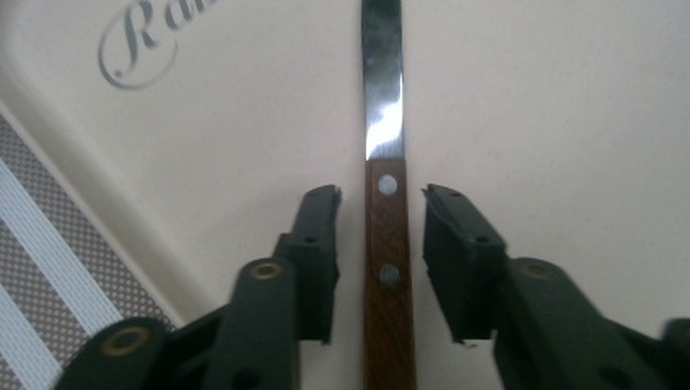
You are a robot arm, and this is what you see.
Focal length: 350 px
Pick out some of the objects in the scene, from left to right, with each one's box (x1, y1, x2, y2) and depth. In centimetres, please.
1. white tray: [0, 0, 690, 390]; 13.0 cm
2. wooden handle knife: [361, 0, 417, 390]; 10.5 cm

